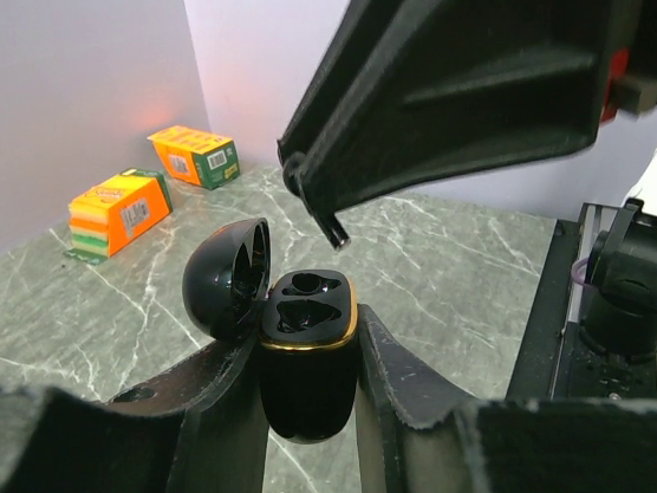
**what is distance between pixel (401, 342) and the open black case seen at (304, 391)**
Around 41.6 cm.

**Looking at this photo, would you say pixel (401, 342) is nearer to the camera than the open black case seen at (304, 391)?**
No.

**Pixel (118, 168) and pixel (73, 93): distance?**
Around 14.5 cm.

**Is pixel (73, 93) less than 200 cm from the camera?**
Yes.

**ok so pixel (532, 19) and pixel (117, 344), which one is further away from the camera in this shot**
Pixel (117, 344).

